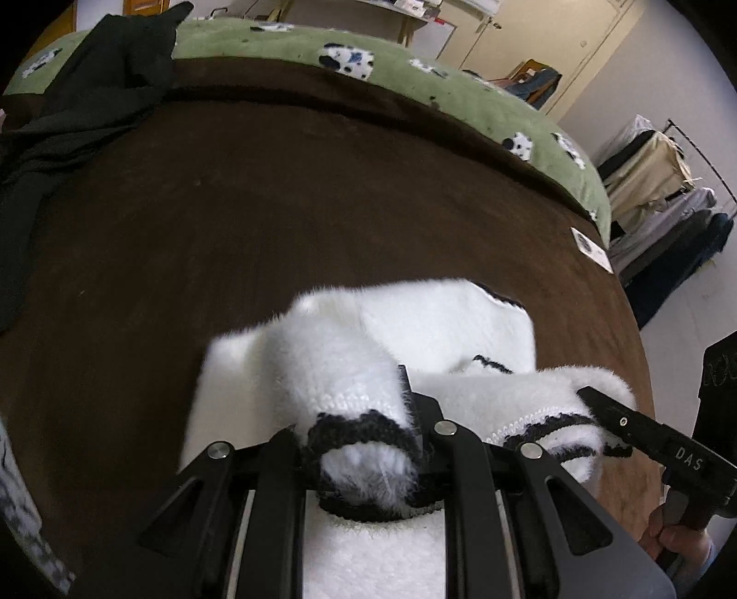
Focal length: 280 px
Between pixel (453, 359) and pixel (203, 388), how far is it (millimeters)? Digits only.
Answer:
192
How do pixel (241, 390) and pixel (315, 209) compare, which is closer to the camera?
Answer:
pixel (241, 390)
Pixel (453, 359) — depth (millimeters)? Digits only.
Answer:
224
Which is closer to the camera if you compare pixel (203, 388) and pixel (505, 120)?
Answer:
pixel (203, 388)
